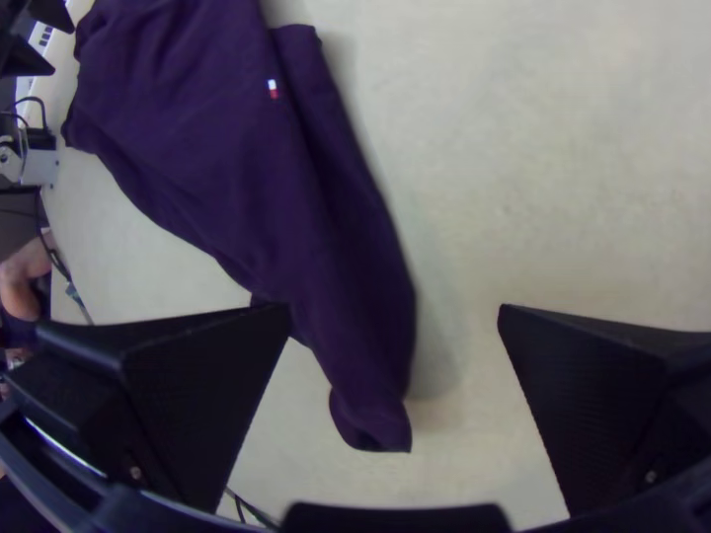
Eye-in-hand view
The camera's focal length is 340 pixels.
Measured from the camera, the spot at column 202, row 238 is 21cm away.
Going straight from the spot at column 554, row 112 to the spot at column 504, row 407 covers 18cm.
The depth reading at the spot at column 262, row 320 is 9cm.
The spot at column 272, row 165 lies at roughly 17cm from the camera.
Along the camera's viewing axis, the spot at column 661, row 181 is 13cm out.
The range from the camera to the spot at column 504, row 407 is 19cm.
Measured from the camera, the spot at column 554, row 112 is 14cm away.
